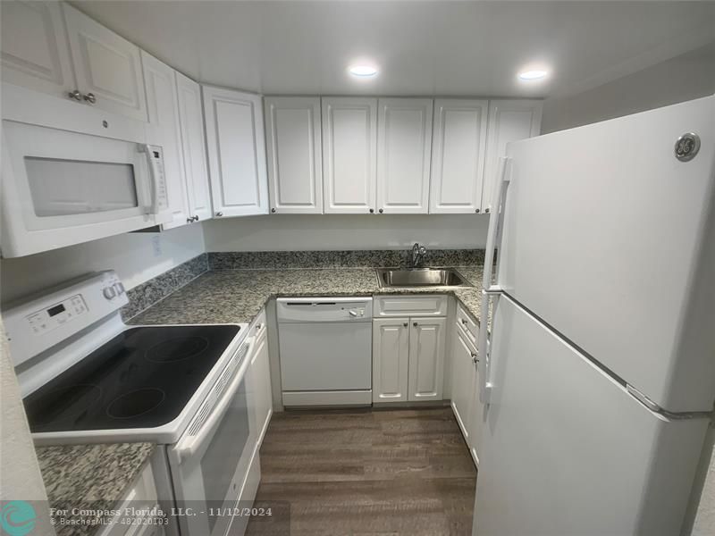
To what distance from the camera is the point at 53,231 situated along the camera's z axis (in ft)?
2.70

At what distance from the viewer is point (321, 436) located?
2172 mm

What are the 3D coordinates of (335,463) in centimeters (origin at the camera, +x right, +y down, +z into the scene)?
(-13, 119, 196)

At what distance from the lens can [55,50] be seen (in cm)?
98

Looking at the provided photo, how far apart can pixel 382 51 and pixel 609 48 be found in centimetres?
100

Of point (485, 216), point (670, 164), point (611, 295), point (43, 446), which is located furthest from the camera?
point (485, 216)

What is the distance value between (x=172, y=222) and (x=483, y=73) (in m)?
1.80

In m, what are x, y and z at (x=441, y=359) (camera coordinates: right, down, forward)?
(0.60, 0.66, 2.31)

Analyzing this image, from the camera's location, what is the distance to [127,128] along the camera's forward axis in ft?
3.58

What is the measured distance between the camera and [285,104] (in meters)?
2.20

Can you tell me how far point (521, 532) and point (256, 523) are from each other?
1267 millimetres

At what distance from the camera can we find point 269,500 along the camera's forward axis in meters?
1.73

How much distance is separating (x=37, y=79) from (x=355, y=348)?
196cm

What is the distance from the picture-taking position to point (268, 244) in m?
2.69

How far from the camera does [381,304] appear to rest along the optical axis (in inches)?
87.0

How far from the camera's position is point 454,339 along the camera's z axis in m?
2.23

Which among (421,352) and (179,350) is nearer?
(179,350)

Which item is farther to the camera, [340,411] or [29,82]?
[340,411]

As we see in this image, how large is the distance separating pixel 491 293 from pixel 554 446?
0.49 meters

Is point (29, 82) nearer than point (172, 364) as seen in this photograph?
Yes

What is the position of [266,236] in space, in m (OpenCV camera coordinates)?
(-0.75, -0.26, 2.67)

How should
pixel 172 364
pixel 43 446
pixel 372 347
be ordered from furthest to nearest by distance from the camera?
pixel 372 347, pixel 172 364, pixel 43 446

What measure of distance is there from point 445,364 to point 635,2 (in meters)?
2.03
